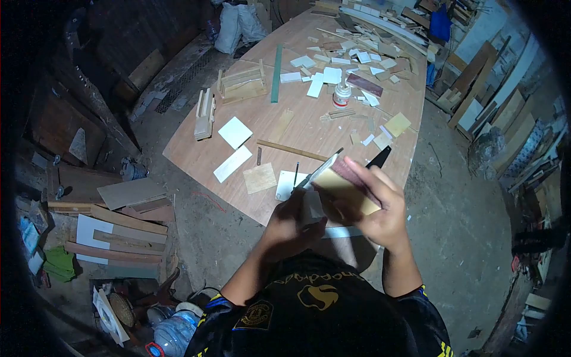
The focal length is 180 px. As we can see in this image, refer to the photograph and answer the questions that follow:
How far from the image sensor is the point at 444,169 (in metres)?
1.585

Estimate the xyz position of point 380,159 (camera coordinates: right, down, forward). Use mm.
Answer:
(399, -118, 786)

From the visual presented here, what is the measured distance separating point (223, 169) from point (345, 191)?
69.8 cm

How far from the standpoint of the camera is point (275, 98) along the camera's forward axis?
877mm

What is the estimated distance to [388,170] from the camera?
30.30 inches

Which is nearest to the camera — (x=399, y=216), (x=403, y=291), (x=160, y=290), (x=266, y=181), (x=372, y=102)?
(x=399, y=216)

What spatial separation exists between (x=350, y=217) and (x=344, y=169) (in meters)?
0.068

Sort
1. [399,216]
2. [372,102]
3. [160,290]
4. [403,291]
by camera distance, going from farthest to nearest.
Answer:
[160,290] > [372,102] > [403,291] > [399,216]

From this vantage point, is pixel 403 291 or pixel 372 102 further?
pixel 372 102

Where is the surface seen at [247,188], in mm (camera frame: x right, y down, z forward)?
(-208, 16, 779)

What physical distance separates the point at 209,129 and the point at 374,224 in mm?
864

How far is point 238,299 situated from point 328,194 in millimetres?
287

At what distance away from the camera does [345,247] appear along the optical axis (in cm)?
70.9

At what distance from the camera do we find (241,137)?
0.814 meters

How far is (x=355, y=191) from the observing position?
0.221m

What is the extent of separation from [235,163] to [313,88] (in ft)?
1.844

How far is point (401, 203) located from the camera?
0.205m

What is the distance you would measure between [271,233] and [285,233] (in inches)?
1.04

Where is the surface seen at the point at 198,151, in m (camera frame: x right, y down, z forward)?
(-0.495, -0.170, 0.834)

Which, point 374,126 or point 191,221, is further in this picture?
point 191,221

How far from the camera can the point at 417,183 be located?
1548 millimetres

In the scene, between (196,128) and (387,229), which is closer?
(387,229)

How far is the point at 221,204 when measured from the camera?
1527mm
